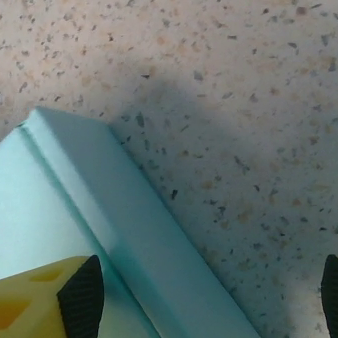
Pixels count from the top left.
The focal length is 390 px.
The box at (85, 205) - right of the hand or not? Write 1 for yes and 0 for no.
0

